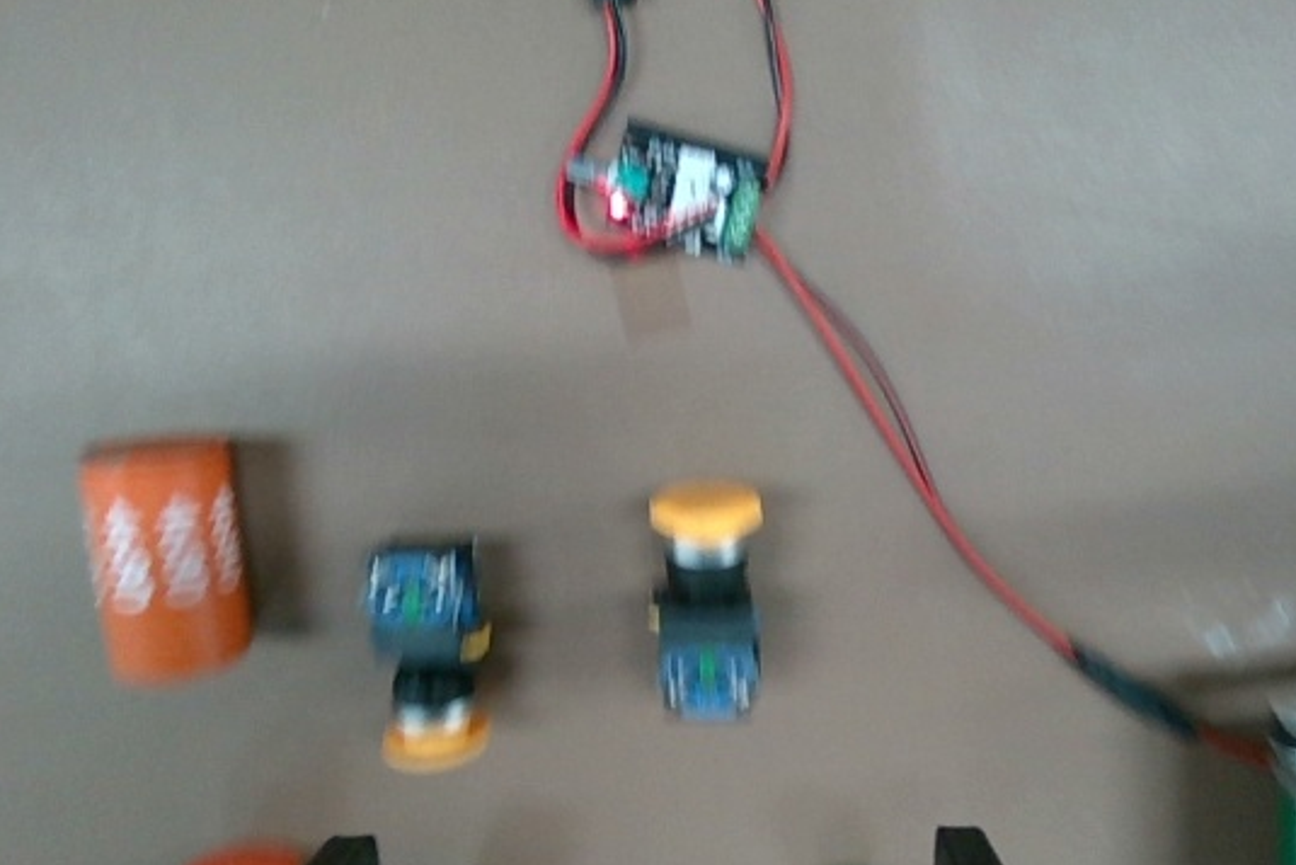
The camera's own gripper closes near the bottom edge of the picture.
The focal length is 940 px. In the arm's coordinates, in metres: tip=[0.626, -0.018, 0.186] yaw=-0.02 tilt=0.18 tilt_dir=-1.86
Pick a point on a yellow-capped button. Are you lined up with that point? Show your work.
Yellow-capped button: pixel (706, 512)
Where the gripper would land: (713, 557)
Offset right in the image ≈ -0.002 m
Offset up in the image ≈ 0.016 m
Image right, in the arm's axes = (cos(yaw), sin(yaw)) = (cos(-0.02), sin(-0.02)) = (1.000, -0.020)
Image up, in the arm's axes = (-sin(yaw), cos(yaw)) = (0.020, 1.000)
Move = offset right · image right + offset up · image up = -0.002 · (1.000, -0.020) + 0.016 · (0.020, 1.000) = (-0.002, 0.016) m
Goal = tip + move = (0.626, -0.018) + (-0.002, 0.016) = (0.624, -0.002) m
Distance to move = √((-0.002)² + 0.016²) = 0.016 m
Lined up (within 0.02 m)? 0.016 < 0.02, so yes
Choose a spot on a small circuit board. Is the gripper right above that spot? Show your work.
Small circuit board: pixel (684, 190)
Where the gripper would land: (713, 557)
Offset right in the image ≈ -0.007 m
Offset up in the image ≈ 0.121 m
Image right, in the arm's axes = (cos(yaw), sin(yaw)) = (cos(-0.02), sin(-0.02)) = (1.000, -0.020)
Image up, in the arm's axes = (-sin(yaw), cos(yaw)) = (0.020, 1.000)
Move = offset right · image right + offset up · image up = -0.007 · (1.000, -0.020) + 0.121 · (0.020, 1.000) = (-0.005, 0.121) m
Goal = tip + move = (0.626, -0.018) + (-0.005, 0.121) = (0.621, 0.103) m
Distance to move = √((-0.005)² + 0.121²) = 0.121 m
Lined up (within 0.02 m)? 0.121 ≥ 0.02, so no
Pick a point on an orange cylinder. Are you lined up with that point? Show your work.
Orange cylinder: pixel (163, 524)
Where the gripper would land: (713, 557)
Offset right in the image ≈ -0.185 m
Offset up in the image ≈ 0.017 m
Image right, in the arm's axes = (cos(yaw), sin(yaw)) = (cos(-0.02), sin(-0.02)) = (1.000, -0.020)
Image up, in the arm's axes = (-sin(yaw), cos(yaw)) = (0.020, 1.000)
Move = offset right · image right + offset up · image up = -0.185 · (1.000, -0.020) + 0.017 · (0.020, 1.000) = (-0.185, 0.021) m
Goal = tip + move = (0.626, -0.018) + (-0.185, 0.021) = (0.441, 0.003) m
Distance to move = √((-0.185)² + 0.021²) = 0.186 m
Lined up (within 0.02 m)? 0.186 ≥ 0.02, so no
